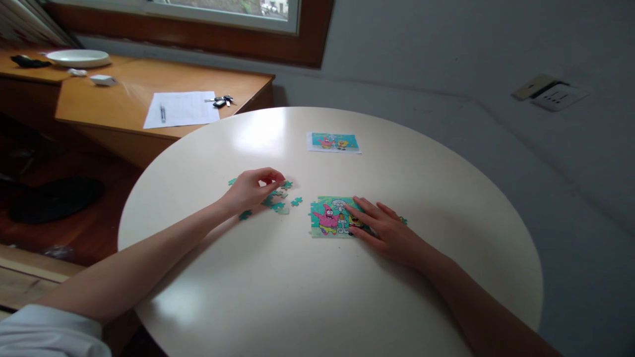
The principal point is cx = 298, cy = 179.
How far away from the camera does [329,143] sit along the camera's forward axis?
0.436 m

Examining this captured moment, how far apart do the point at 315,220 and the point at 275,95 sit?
3.430 feet

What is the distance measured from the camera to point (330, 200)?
313mm

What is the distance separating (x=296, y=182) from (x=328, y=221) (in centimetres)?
11.8

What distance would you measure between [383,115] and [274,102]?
2.413ft

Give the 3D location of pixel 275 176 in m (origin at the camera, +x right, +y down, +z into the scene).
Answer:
(-0.041, -0.007, 0.279)

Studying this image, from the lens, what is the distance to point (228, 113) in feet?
1.834

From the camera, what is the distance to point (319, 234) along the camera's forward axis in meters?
0.265

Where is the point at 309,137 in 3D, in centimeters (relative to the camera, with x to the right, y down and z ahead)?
(2.9, -15.8, 44.7)

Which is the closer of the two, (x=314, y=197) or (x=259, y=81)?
(x=314, y=197)

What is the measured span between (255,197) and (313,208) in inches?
4.51

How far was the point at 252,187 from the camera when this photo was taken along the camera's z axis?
0.236m

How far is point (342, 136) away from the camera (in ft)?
1.531

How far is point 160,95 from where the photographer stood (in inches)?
22.77

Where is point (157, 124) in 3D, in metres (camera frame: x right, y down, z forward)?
(-0.422, -0.221, 0.474)

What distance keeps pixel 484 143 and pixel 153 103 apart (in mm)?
1569

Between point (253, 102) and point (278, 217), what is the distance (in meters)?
0.664

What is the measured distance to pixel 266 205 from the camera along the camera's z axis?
293 mm

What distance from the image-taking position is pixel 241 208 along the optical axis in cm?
22.9
